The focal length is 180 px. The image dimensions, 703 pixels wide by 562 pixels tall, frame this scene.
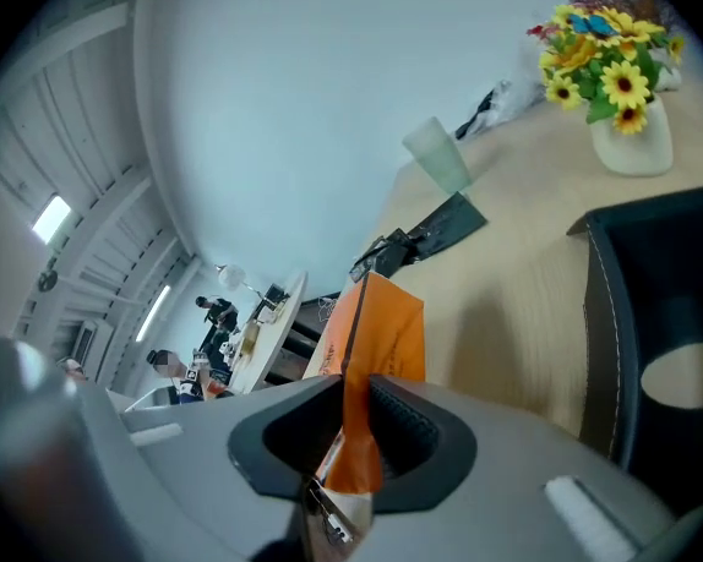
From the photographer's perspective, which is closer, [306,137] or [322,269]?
[306,137]

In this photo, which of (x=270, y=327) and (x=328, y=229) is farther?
(x=328, y=229)

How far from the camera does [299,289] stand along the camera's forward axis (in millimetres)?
926

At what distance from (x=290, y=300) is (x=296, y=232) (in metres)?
0.813

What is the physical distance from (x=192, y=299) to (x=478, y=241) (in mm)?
4805

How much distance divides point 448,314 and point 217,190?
1939mm

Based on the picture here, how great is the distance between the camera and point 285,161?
944mm

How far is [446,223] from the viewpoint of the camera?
282 millimetres

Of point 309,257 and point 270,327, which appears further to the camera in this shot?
point 309,257

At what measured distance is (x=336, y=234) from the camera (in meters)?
1.380

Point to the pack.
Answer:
[379, 332]

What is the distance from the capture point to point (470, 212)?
0.247m

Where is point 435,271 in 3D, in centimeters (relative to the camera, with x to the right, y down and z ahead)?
(12.1, -1.5, 25.1)

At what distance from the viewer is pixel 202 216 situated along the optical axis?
1835mm

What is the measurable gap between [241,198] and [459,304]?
1728 millimetres

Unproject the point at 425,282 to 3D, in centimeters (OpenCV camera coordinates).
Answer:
(10.8, 0.2, 25.6)

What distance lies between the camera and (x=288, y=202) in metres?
1.247

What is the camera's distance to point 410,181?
21.54 inches
